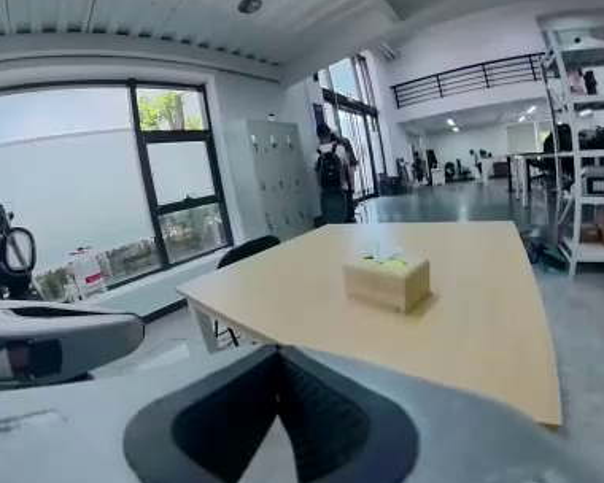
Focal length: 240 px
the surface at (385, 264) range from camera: 50.6 centimeters.
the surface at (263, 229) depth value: 253.7 centimeters.
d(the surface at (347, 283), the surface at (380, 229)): 68.3 centimeters.
